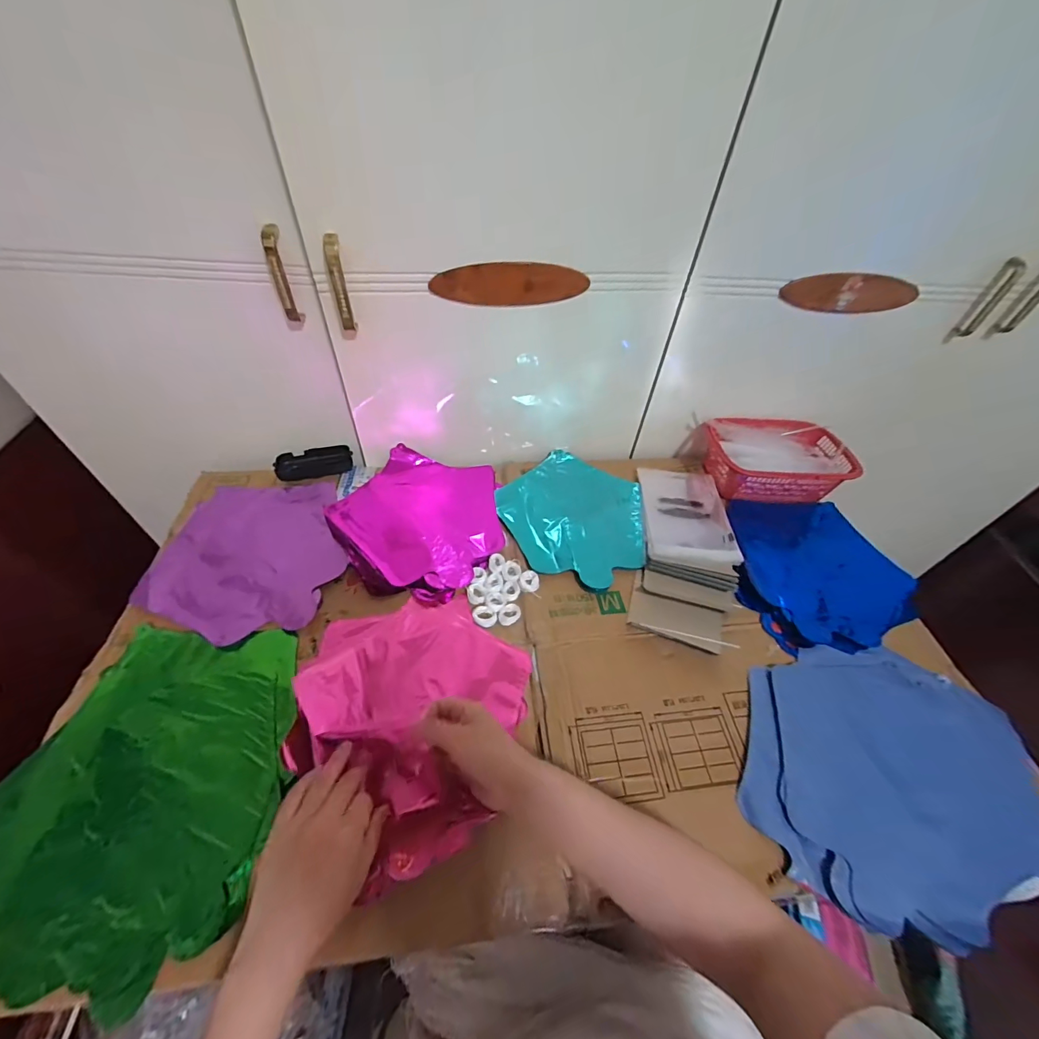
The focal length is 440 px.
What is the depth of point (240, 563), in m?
0.57
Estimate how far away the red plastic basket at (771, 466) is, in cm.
73.1
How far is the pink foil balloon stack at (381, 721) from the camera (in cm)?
44.2
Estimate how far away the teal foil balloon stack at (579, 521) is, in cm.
65.1
